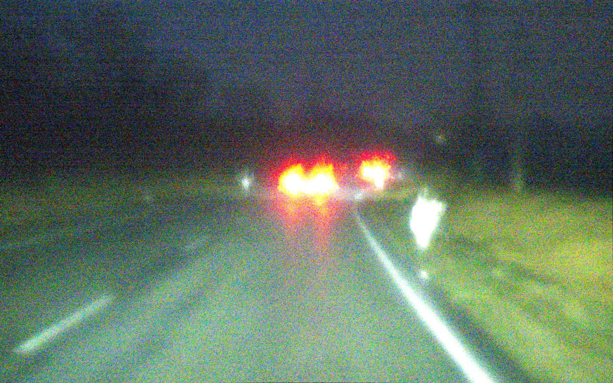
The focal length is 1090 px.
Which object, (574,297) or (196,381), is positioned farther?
(574,297)

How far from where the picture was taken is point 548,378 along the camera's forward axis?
826 centimetres

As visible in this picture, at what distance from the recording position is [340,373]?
8.26m

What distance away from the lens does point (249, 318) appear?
1146cm

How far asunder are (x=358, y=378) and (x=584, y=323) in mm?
4196

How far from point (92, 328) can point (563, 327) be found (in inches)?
183

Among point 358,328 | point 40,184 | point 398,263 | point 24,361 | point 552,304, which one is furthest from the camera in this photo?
point 40,184

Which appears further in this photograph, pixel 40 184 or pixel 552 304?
pixel 40 184

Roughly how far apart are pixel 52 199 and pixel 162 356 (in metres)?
29.9

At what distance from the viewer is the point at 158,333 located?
10530mm

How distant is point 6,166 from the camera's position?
1519 inches

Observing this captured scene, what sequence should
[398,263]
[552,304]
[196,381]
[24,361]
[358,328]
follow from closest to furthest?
[196,381] < [24,361] < [358,328] < [552,304] < [398,263]

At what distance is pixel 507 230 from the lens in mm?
27068

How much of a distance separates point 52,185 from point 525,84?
64.5ft

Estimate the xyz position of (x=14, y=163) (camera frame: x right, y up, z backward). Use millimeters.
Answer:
(-10808, 901, -40805)

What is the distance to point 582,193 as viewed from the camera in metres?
28.5

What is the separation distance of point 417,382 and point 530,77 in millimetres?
26108

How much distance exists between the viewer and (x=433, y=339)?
1014 cm

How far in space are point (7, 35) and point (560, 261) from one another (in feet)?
112

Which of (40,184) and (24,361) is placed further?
(40,184)

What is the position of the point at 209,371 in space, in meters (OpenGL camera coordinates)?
(-0.73, -1.41, -8.45)

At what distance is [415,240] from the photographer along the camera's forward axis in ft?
72.8

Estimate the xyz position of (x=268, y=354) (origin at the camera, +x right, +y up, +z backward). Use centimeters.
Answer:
(-30, -141, -928)
